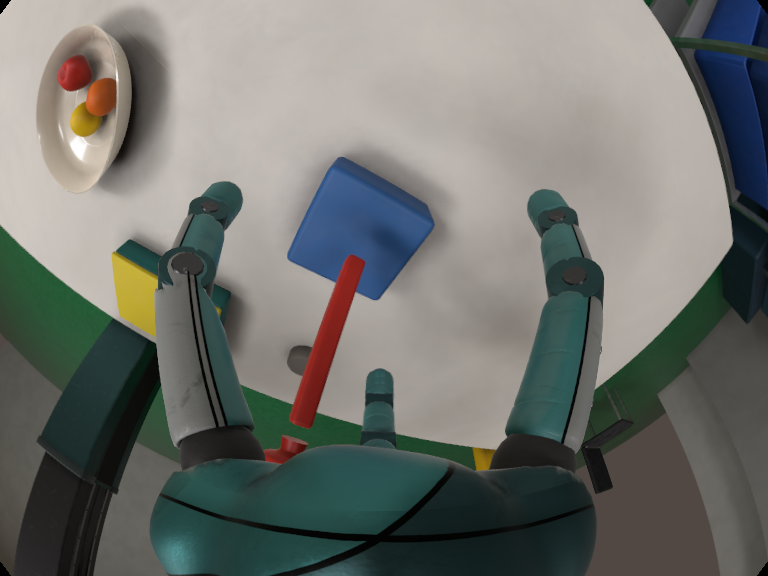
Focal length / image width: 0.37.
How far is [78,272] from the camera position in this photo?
0.304 metres

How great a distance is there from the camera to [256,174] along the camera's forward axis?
0.805 feet

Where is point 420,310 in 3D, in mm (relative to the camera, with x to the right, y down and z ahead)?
(45, 28, 351)

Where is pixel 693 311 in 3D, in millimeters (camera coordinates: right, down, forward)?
(2809, 213, 1460)

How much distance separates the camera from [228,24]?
0.150 metres

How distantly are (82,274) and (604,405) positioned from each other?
12.405 ft

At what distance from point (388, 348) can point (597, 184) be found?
13.60 inches

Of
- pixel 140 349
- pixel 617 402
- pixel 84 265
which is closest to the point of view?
pixel 84 265

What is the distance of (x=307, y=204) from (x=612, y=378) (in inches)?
113.01

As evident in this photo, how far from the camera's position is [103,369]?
316 millimetres

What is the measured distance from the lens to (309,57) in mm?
181

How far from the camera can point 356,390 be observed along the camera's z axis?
46.0cm

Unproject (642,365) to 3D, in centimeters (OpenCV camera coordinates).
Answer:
(248.7, 74.6, 185.7)

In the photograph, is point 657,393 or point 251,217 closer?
point 251,217

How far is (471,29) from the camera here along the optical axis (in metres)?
0.164

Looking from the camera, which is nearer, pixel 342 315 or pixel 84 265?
pixel 342 315

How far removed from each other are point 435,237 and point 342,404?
0.359 m

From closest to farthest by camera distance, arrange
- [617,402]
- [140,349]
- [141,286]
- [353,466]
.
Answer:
[353,466] → [141,286] → [140,349] → [617,402]

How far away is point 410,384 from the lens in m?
0.450

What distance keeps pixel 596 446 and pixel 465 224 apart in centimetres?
281.7

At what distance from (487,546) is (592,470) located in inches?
105.94

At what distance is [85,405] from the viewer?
0.253 m

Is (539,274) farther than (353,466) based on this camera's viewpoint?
Yes
